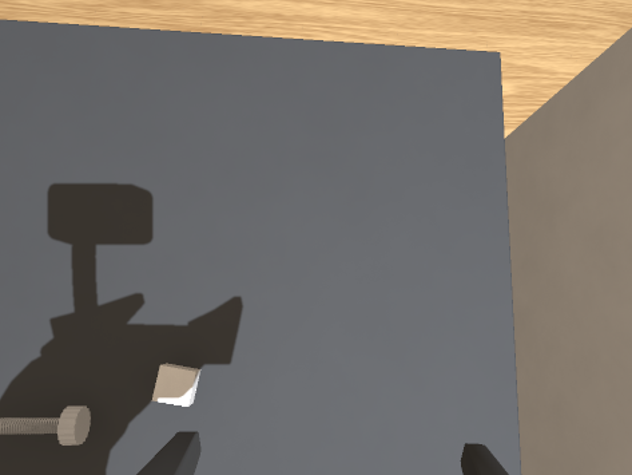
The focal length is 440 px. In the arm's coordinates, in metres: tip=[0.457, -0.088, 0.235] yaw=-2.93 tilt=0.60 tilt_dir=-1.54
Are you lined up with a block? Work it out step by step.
Block: pixel (177, 384)
Spot straight below the gripper: (296, 366)
Offset right in the picture ≈ -0.093 m
Offset up in the picture ≈ -0.015 m
Picture right, in the arm's axes = (cos(yaw), sin(yaw)) = (cos(-2.93), sin(-2.93)) = (-0.978, -0.210)
Picture up, in the arm's axes = (-sin(yaw), cos(yaw)) = (0.210, -0.978)
Move = offset right × picture right + offset up × picture up = -0.093 × (-0.978, -0.210) + (-0.015) × (0.210, -0.978) = (0.088, 0.034) m
Goal = tip + move = (0.457, -0.088) + (0.088, 0.034) = (0.545, -0.054) m
Distance to move = √(0.088² + 0.034²) = 0.094 m
Lined up (within 0.02 m)? 0.094 ≥ 0.02, so no
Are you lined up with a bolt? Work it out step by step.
Bolt: pixel (66, 426)
Spot straight below the gripper: (296, 366)
Offset right in the picture ≈ -0.168 m
Offset up in the picture ≈ -0.046 m
Picture right, in the arm's axes = (cos(yaw), sin(yaw)) = (cos(-2.93), sin(-2.93)) = (-0.978, -0.210)
Picture up, in the arm's axes = (-sin(yaw), cos(yaw)) = (0.210, -0.978)
Move = offset right × picture right + offset up × picture up = -0.168 × (-0.978, -0.210) + (-0.046) × (0.210, -0.978) = (0.155, 0.080) m
Goal = tip + move = (0.457, -0.088) + (0.155, 0.080) = (0.612, -0.008) m
Distance to move = √(0.155² + 0.080²) = 0.174 m
Lined up (within 0.02 m)? 0.174 ≥ 0.02, so no
